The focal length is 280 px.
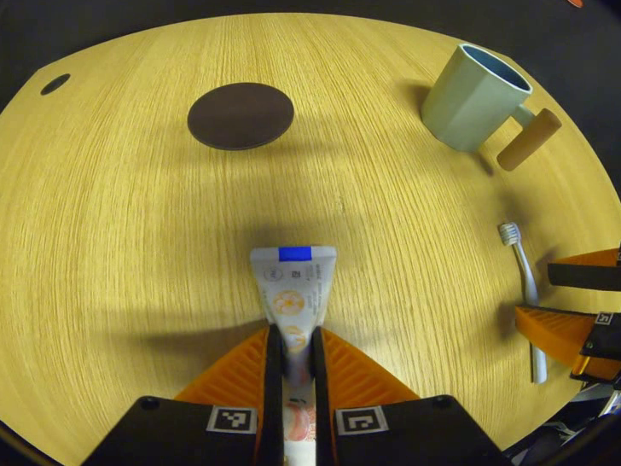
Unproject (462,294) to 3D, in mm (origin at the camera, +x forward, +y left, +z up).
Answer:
(198, -127, -59)

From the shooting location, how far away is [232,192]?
20.4 centimetres

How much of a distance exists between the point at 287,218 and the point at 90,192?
0.19 metres

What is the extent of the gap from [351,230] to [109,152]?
0.24 meters

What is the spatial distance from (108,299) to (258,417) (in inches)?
6.62

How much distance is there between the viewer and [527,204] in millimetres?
247

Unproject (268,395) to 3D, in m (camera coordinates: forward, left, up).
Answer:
(0.078, 0.014, -0.064)

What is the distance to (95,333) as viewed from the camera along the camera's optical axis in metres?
0.15

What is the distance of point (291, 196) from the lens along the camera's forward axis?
8.23 inches

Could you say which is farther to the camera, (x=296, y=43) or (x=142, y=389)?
(x=296, y=43)

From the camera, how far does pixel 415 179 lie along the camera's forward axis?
0.757 feet

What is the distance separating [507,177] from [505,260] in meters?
0.12

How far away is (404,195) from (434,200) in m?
0.03

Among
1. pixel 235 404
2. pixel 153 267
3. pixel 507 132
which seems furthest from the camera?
pixel 507 132

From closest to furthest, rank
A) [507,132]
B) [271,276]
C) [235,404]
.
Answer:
[235,404], [271,276], [507,132]

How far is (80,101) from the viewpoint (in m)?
0.23

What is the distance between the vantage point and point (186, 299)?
17.1 centimetres

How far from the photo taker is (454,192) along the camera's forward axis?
0.23 metres

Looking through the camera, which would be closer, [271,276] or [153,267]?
[271,276]

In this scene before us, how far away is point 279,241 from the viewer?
0.19 m

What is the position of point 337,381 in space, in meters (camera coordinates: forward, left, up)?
(0.089, -0.011, -0.064)

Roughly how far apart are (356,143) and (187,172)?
0.15 meters

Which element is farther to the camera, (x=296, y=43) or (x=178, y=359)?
(x=296, y=43)
